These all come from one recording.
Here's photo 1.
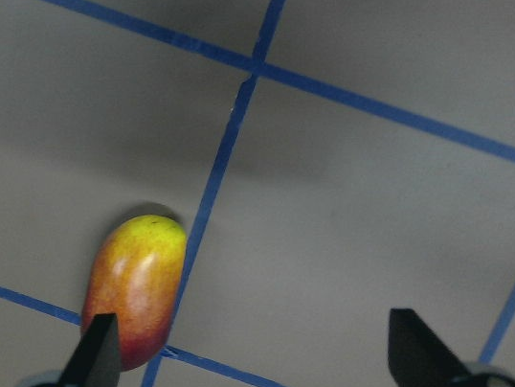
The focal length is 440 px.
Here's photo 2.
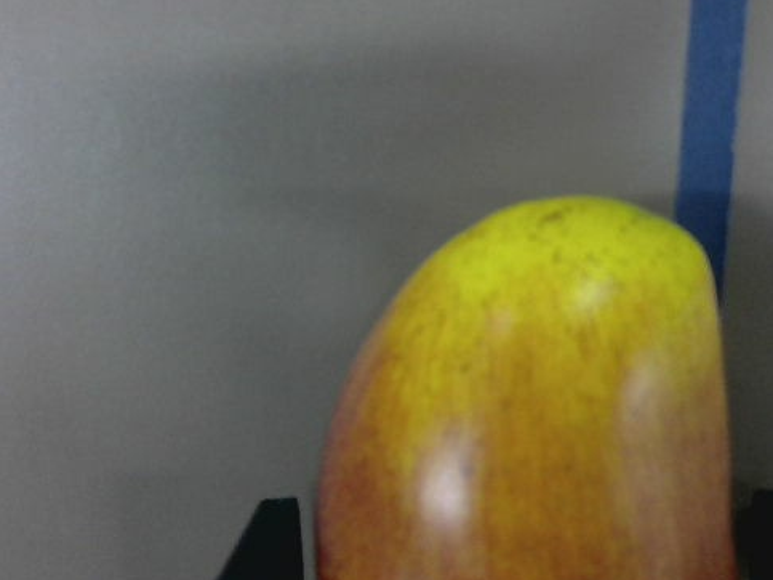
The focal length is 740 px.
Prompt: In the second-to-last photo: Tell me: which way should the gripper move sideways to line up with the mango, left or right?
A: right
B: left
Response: B: left

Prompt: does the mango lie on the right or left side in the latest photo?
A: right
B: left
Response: A: right

